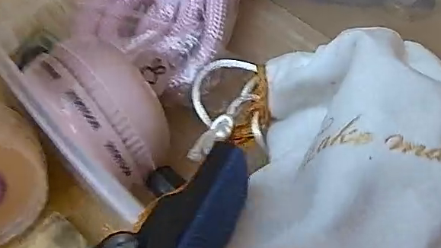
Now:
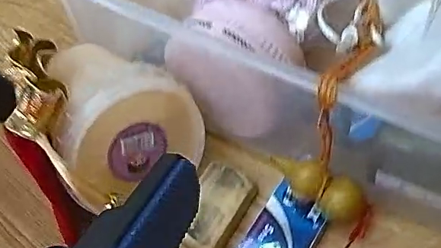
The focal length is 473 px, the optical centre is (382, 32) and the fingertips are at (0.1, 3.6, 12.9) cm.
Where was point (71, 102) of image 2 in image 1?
out of view
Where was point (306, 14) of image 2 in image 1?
[194, 65]
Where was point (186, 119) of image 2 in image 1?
[28, 172]
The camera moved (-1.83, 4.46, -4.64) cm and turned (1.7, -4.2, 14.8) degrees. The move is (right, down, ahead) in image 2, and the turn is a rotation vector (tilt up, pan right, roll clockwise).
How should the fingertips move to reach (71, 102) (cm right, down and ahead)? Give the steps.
Match in image 1: out of view, so can't triangulate
Depth ≈ 14.2 cm
Right of the camera ≈ -11.2 cm
Down from the camera ≈ 2.5 cm
Offset = (right, down, depth) - fingertips = (-11.2, 2.5, 14.2) - (0.1, 3.6, 12.9) = (-11.3, -1.1, 1.3) cm
Is that point where the fingertips would close? no
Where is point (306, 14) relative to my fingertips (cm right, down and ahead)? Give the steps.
Match in image 1: (194, 65)
Lens distortion: large, but it has little effect on this depth
Without the rotation = (194, 65) rotated by (-1.7, 4.2, -14.8) degrees = (248, 120)
Disparity in y = 120 - 14 = 106 px
Pixels from centre = 120 - 32 = 88 px
Depth = (focal length × move down - pixels from centre × move ahead) / disparity = (473 × 4.46 - 88 × (-4.64)) / 106 = (2109.58 - (-408.32)) / 106 = 2517.9 / 106 = 23.8 cm
Right of the camera = (x - centre x) × depth / focal length = (306 - 382) × 23.8 / 473 = -3.8 cm
Down from the camera = (y - centre y) × depth / focal length = (14 - 32) × 23.8 / 473 = -0.9 cm
Offset = (right, down, depth) - fingertips = (-3.8, -0.9, 23.8) - (0.1, 3.6, 12.9) = (-3.9, -4.5, 10.9) cm
Is that point where the fingertips would close? no
